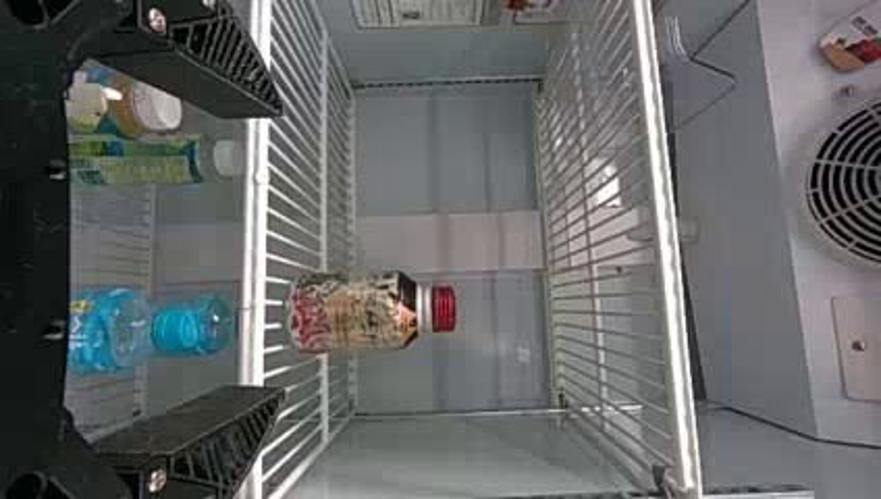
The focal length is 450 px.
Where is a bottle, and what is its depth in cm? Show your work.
Position in the image: (354, 312)
Edge pixels: (287, 313), (455, 308)
Apparent size = √((455 - 287)² + (313 - 308)²) = 168 px
Physical size ≈ 13.0 cm
Depth = focal length · physical size / apparent size = 450 · 13.0 / 168 = 34.8 cm
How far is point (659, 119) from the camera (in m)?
0.312
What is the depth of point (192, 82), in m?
0.136
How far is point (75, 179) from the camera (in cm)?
48.9
